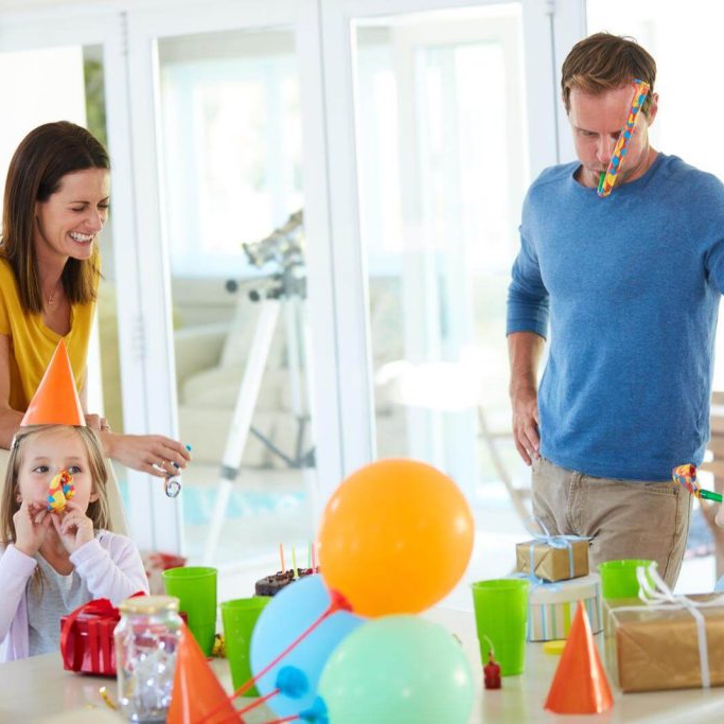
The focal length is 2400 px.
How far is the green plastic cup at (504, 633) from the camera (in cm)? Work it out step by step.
Edge pixels: (502, 578), (502, 677)
Actual size ≈ 13.0 cm
Apparent size = 677 - 578 = 99 px
Distance = focal length * actual size / apparent size = 2400 * 13.0 / 99 = 315.2 cm
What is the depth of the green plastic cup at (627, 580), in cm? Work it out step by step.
Edge pixels: (599, 565), (648, 565)
Actual size ≈ 6.6 cm
Apparent size = 648 - 599 = 49 px
Distance = focal length * actual size / apparent size = 2400 * 6.6 / 49 = 323.3 cm
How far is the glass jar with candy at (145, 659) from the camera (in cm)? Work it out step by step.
Edge pixels: (155, 595), (131, 723)
Actual size ≈ 16.4 cm
Apparent size = sqrt((155 - 131)^2 + (723 - 595)^2) = 130 px
Distance = focal length * actual size / apparent size = 2400 * 16.4 / 130 = 302.8 cm
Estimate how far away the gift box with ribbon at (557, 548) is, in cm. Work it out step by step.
Edge pixels: (515, 551), (589, 551)
Actual size ≈ 10.3 cm
Apparent size = 589 - 515 = 74 px
Distance = focal length * actual size / apparent size = 2400 * 10.3 / 74 = 334.1 cm
